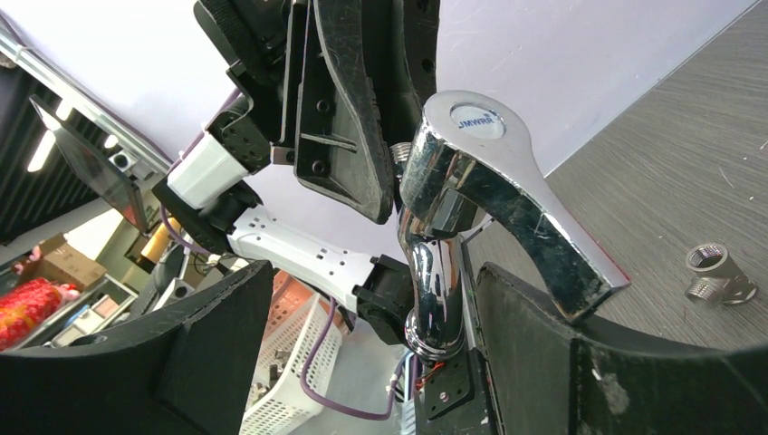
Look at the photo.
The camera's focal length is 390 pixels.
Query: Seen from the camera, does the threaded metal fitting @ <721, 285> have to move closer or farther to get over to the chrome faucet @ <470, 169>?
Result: Closer.
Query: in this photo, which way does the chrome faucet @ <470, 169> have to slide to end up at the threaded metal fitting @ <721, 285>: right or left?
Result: Right.
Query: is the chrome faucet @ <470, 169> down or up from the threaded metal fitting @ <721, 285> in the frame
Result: Up.
